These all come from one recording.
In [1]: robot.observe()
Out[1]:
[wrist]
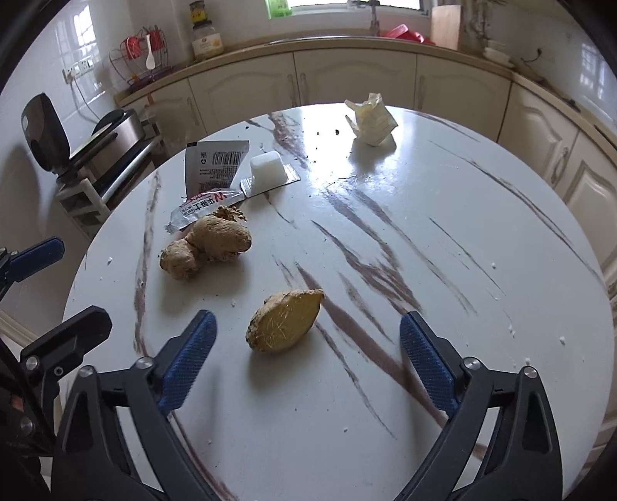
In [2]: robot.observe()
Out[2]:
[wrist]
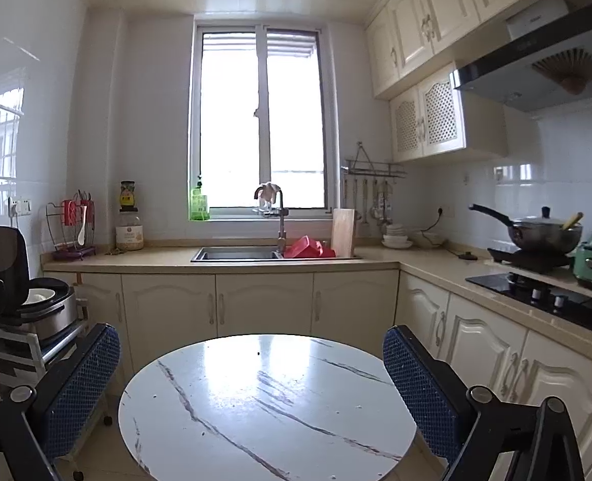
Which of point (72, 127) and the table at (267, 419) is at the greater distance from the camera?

point (72, 127)

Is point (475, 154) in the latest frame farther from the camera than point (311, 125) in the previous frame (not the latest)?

Yes.

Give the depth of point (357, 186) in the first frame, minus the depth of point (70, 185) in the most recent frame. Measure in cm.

-122.0

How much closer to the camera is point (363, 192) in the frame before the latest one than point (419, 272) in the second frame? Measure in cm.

109.2

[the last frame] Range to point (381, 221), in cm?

199.7

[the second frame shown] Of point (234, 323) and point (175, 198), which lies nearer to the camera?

point (234, 323)

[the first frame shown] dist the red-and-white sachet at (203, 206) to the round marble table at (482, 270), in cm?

20.3

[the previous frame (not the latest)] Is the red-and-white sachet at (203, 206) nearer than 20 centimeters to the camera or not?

Yes.

